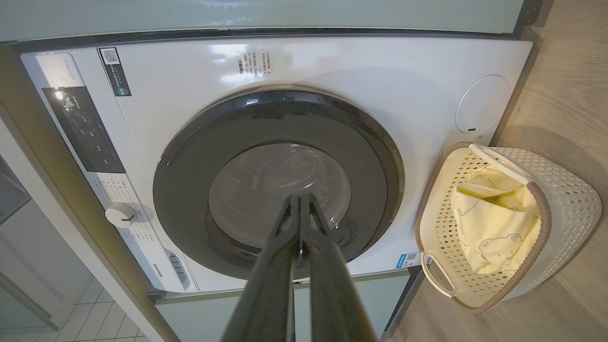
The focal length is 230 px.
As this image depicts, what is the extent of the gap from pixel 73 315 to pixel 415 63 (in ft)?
4.94

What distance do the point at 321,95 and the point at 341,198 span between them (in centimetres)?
25.9

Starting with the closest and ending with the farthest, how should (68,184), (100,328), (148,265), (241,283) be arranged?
(68,184) < (148,265) < (241,283) < (100,328)

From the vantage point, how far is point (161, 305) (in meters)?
0.61

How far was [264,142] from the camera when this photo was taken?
395 millimetres

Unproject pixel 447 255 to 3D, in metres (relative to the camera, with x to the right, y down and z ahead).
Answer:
(0.342, 0.199, 0.538)

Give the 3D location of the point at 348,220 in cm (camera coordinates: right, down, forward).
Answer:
(10.6, 11.3, 53.1)

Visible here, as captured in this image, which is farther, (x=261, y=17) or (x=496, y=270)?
(x=496, y=270)

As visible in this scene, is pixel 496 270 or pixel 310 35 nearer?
pixel 310 35

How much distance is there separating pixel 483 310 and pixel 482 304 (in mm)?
25

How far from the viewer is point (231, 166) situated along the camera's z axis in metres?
0.44

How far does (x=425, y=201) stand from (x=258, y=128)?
42.6cm

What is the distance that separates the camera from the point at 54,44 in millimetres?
296

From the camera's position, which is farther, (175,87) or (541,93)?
(541,93)

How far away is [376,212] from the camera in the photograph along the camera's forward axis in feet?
1.65

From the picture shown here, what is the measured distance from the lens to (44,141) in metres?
0.35

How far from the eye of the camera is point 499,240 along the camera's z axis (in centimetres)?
35.4

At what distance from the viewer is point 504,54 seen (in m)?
0.39

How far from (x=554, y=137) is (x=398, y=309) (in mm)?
743

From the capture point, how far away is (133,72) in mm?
325

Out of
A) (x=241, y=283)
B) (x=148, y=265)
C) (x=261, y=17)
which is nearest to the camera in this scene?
(x=261, y=17)

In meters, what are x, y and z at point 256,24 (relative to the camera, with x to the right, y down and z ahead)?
(-0.064, -0.205, 0.320)

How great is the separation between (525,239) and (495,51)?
0.32 meters
